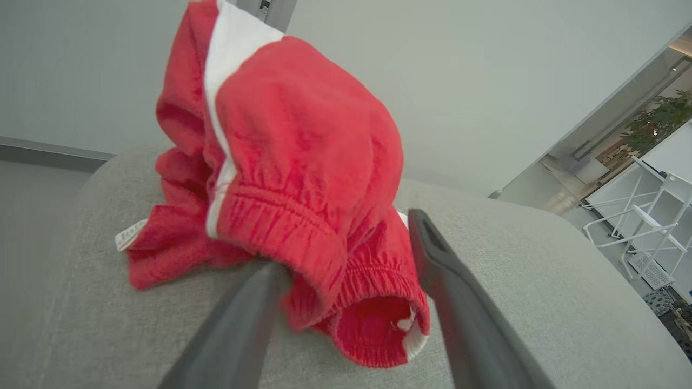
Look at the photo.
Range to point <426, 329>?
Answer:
I'd say 15.0cm.
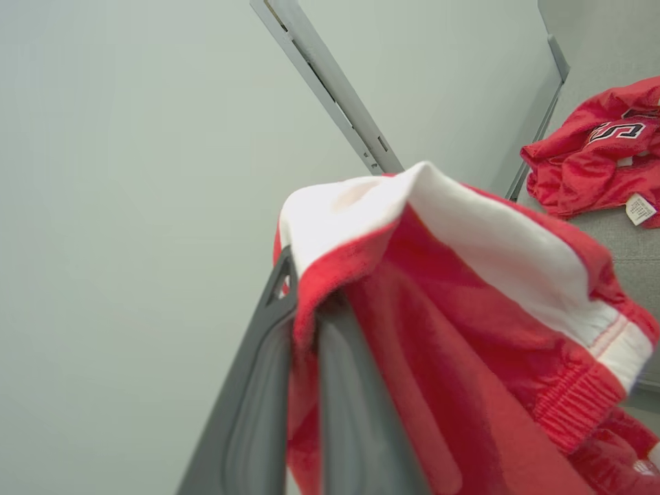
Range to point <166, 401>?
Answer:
I'd say 44.9cm.
